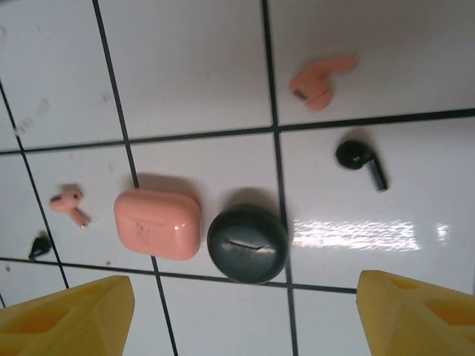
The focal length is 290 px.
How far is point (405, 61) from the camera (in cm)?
13.2
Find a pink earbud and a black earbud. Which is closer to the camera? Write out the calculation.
Pink earbud: pixel (67, 202), depth ≈ 21.4 cm
Black earbud: pixel (353, 153), depth ≈ 14.4 cm
Compare the depths: 14.4 < 21.4
Answer: black earbud
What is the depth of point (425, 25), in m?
0.126
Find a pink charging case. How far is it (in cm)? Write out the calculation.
Position in the image: (159, 222)
Edge pixels: (115, 219), (200, 228)
Size in pixels = sqrt((200 - 115)^2 + (228 - 219)^2) = 85 px
Physical size ≈ 5.6 cm
Distance from the camera = focal length * physical size / size in pixels = 290 * 5.6 / 85 = 19.1 cm
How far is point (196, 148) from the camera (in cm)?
17.9
